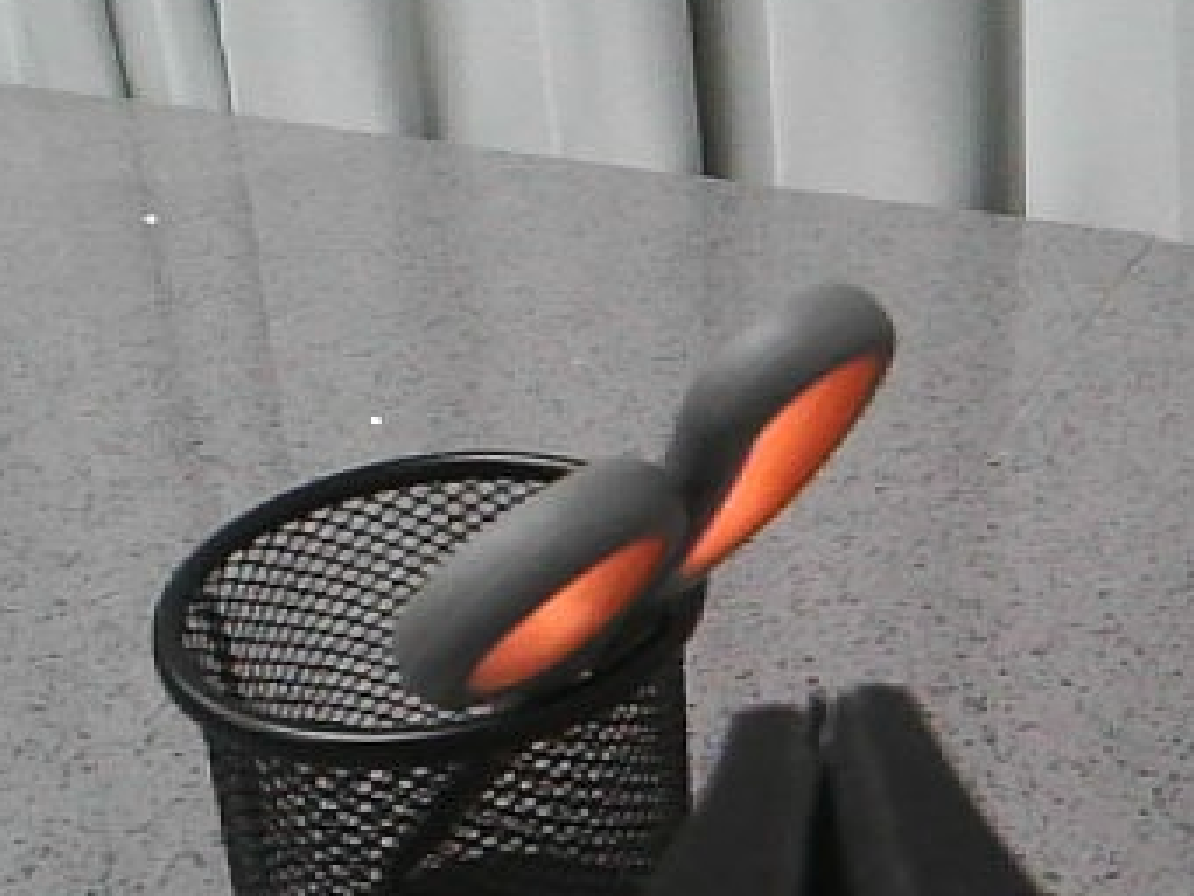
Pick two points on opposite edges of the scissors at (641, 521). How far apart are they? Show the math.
Actual span: about 7.3 cm
Endpoints: (418, 691), (891, 331)
Span in the image = sqrt((891 - 418)^2 + (691 - 331)^2) = 594 px
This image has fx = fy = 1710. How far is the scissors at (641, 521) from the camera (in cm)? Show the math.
Depth = focal length * actual span / span in the image = 1710 * 7.3 / 594 = 21.0 cm
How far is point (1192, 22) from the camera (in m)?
0.646
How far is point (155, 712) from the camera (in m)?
0.415
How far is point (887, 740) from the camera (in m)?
0.103
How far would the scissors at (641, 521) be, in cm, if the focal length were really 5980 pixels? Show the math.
Depth = focal length * actual span / span in the image = 5980 * 7.3 / 594 = 73.5 cm
